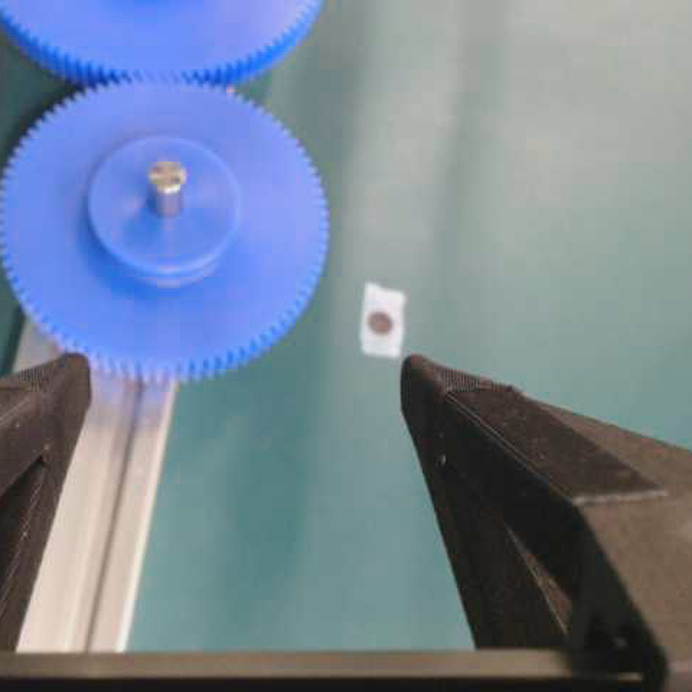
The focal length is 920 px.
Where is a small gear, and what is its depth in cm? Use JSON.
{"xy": [91, 42], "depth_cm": 36.8}
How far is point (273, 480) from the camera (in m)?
0.367
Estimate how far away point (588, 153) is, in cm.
45.0
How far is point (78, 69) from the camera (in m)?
0.371
